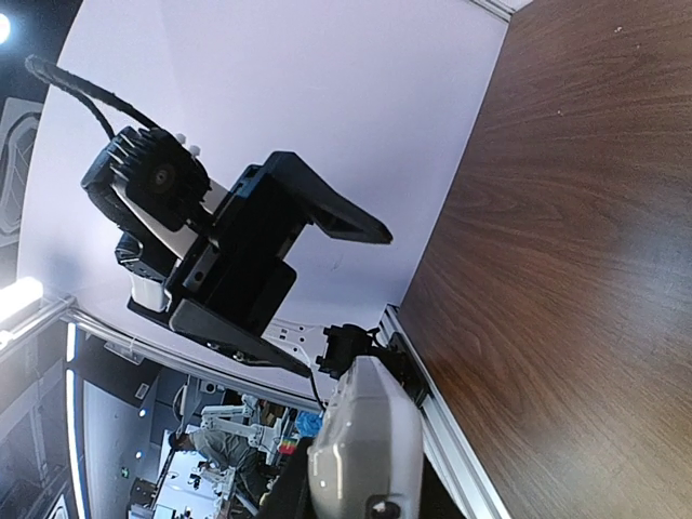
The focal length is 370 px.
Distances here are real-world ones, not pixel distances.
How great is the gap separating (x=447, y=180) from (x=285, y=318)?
456 millimetres

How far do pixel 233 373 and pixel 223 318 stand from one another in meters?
0.70

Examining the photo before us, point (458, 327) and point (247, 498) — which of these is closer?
point (458, 327)

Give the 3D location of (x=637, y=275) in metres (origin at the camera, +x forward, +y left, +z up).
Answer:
(0.236, -0.233, -0.014)

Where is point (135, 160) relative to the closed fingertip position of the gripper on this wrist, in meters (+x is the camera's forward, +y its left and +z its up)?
(0.049, 0.098, 0.098)

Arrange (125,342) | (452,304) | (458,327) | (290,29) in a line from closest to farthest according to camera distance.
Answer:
(458,327)
(452,304)
(290,29)
(125,342)

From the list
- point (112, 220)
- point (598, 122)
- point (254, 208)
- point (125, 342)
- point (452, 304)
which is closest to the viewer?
point (254, 208)

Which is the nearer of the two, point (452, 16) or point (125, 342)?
point (452, 16)

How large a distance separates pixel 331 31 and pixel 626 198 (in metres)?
0.63

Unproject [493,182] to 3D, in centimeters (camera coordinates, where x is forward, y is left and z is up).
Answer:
(52.9, -21.9, 11.6)

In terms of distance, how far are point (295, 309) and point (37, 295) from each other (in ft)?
1.93

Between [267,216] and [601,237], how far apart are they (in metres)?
0.29

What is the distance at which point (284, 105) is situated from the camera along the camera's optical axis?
2.226 ft

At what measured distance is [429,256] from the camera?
67.7 cm

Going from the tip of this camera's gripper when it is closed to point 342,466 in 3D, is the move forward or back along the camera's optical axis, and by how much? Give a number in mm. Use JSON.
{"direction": "back", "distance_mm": 38}

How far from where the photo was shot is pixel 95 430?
3.58m

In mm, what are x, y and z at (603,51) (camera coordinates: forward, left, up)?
(326, -311, 253)

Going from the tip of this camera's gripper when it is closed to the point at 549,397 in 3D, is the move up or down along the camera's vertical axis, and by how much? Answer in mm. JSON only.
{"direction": "down", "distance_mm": 74}

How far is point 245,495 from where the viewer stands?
296.2 cm

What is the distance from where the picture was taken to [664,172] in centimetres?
22.6

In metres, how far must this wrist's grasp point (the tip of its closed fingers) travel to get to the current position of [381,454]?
0.04

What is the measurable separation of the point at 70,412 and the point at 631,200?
477.7cm

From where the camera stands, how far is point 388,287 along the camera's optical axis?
79.0cm

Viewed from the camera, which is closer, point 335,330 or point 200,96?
point 335,330

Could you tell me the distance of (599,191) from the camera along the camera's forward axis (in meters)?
0.30

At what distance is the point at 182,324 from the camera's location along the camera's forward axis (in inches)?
7.05

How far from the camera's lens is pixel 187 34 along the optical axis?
617mm
